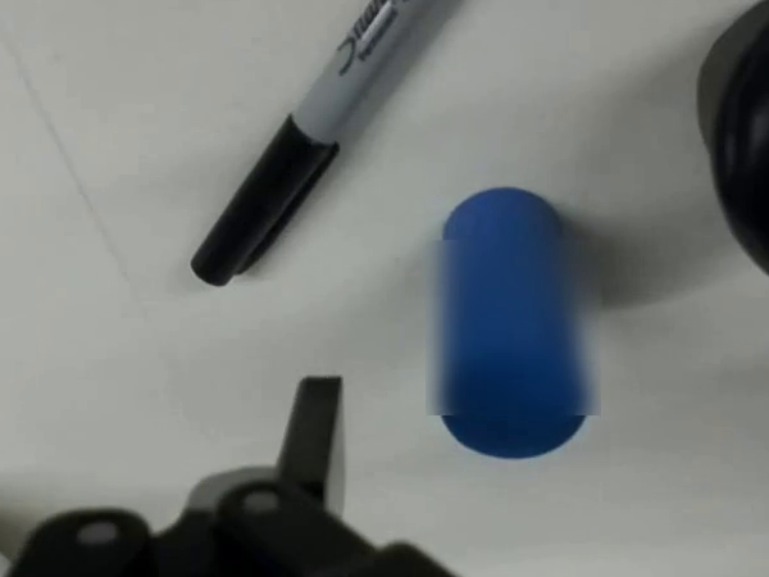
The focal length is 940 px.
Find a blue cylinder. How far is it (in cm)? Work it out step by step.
Position in the image: (510, 340)
Opposite edges: (440, 323), (576, 323)
Size in pixels = 576 - 440 = 136 px
Physical size ≈ 2.6 cm
Distance from the camera = focal length · physical size / size in pixels = 940 · 2.6 / 136 = 18.0 cm
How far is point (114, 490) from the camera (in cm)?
28.2
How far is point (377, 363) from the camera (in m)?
0.25
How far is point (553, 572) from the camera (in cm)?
29.5
